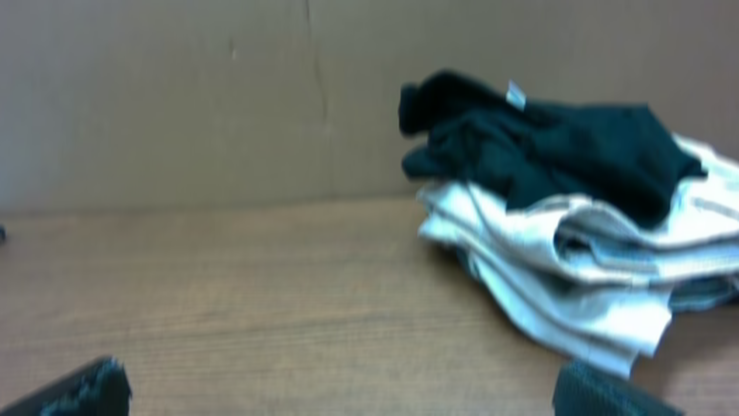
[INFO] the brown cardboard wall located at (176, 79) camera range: 57.3 cm
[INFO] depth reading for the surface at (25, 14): 54.6 cm
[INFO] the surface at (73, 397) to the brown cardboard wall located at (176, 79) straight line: 57.3 cm
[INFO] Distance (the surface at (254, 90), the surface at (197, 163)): 14.4 cm
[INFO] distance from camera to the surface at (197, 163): 63.4 cm
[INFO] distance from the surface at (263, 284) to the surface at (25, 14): 46.3 cm
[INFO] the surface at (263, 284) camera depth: 46.7 cm
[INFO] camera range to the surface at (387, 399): 31.9 cm
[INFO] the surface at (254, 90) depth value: 57.3 cm
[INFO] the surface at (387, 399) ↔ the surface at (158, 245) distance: 39.3 cm
